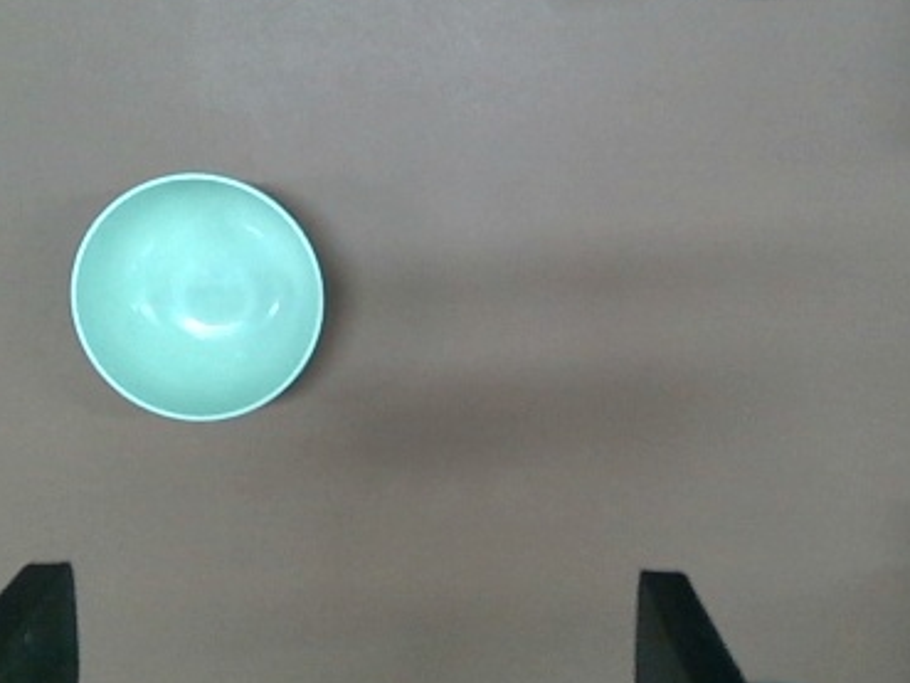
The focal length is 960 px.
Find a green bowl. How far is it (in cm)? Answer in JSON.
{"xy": [193, 274], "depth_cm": 55.2}
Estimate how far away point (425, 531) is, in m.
0.581
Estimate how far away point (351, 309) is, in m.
0.564
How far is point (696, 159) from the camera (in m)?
0.548
